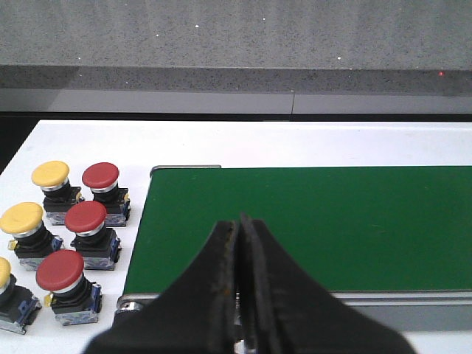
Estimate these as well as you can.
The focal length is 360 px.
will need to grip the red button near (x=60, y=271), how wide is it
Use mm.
~37 mm.
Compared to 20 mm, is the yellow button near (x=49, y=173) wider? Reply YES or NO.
YES.
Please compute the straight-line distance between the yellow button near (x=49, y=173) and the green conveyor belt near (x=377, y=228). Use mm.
~340 mm.
